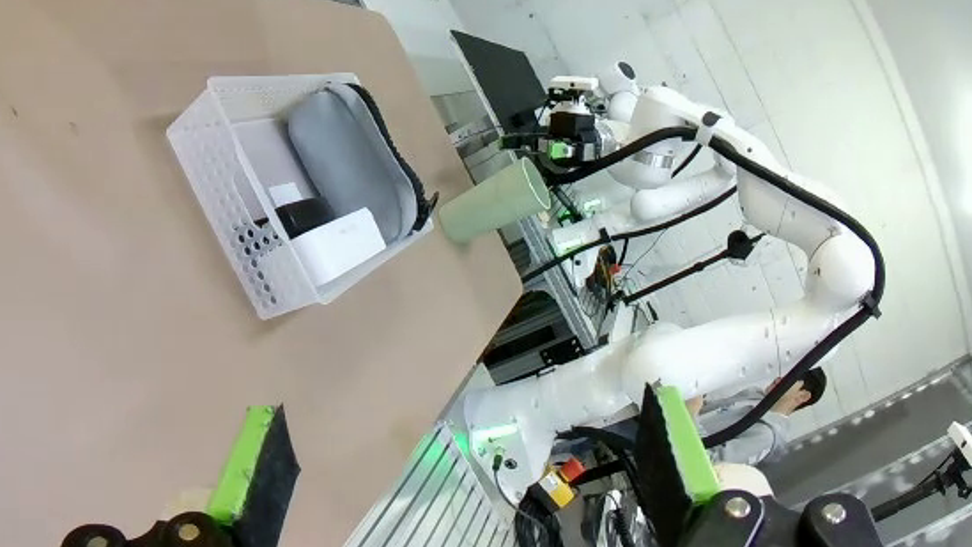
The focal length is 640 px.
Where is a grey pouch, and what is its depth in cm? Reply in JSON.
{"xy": [351, 158], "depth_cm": 70.1}
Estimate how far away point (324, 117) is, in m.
0.696
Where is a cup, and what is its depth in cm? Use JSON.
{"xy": [516, 193], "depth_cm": 94.9}
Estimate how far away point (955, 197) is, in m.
2.249
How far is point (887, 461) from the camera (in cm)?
220.9
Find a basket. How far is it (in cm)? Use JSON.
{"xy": [229, 140], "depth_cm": 51.4}
